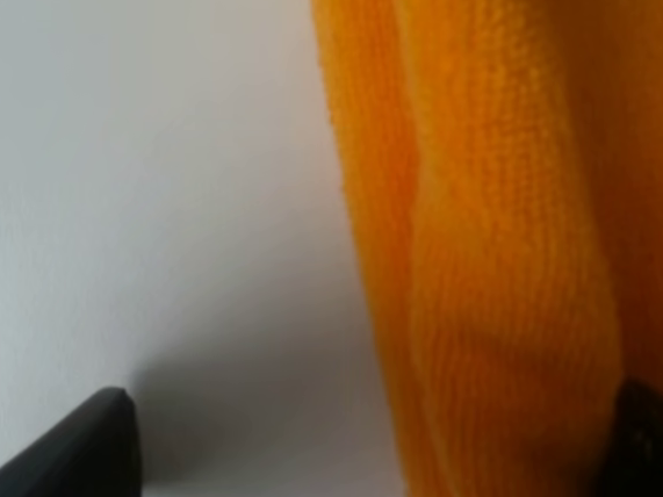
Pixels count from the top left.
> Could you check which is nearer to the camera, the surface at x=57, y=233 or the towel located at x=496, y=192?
The towel located at x=496, y=192.
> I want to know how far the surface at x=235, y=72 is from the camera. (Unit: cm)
I'd estimate 12 cm.
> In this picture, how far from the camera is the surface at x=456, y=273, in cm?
10 cm, roughly.
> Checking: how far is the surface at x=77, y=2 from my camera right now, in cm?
I'd estimate 11 cm.
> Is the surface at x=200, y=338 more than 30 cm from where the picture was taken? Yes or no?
no
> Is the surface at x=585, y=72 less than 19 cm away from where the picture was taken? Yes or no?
yes
